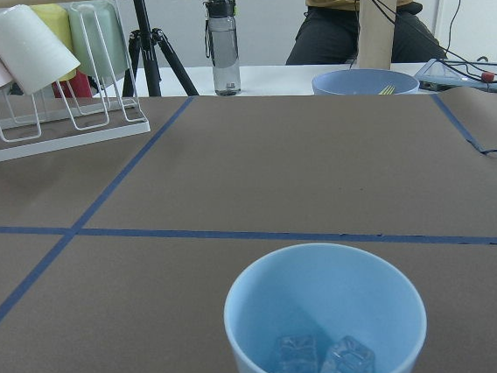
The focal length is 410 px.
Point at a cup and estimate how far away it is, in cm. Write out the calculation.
Position in the image: (31, 52)
Edges: (4, 63), (51, 31)
Apparent size = √((51 - 4)² + (63 - 31)²) = 57 px
Real size ≈ 6.4 cm
Depth = focal length · real size / apparent size = 410 · 6.4 / 57 = 46.0 cm
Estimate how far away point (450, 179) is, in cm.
41.7
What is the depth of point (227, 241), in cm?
34.1
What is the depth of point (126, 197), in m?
0.411
